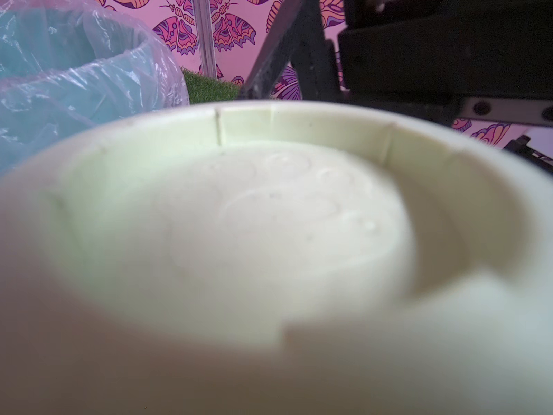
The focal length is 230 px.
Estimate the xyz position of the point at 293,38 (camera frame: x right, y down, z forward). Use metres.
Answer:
(0.007, -0.071, 0.104)

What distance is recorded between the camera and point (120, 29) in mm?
214

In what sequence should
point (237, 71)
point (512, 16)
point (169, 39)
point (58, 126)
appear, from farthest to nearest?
point (237, 71) → point (169, 39) → point (58, 126) → point (512, 16)

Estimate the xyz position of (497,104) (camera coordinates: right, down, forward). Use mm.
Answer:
(89, -39, 95)

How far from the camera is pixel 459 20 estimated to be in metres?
0.087

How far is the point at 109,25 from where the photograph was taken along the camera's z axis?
0.220 meters

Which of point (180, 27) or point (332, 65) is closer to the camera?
point (332, 65)

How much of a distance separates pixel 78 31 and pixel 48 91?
0.182 meters

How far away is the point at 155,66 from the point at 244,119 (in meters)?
0.159

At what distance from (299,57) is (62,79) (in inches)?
5.18

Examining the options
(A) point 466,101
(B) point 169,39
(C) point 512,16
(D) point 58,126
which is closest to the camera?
(C) point 512,16

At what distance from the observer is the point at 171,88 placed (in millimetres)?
192

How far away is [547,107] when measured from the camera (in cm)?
8.7

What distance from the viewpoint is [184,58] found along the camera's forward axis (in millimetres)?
691

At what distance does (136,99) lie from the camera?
15.4cm

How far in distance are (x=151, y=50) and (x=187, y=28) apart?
2.133 ft

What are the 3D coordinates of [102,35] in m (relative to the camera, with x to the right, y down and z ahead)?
(-0.175, -0.162, 0.227)

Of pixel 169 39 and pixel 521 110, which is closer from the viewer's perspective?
pixel 521 110

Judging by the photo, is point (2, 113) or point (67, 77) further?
point (67, 77)

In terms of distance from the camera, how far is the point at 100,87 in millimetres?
141

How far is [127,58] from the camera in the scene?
5.91 inches

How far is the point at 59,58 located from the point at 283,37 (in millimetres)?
296

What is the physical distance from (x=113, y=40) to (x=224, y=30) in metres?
0.596
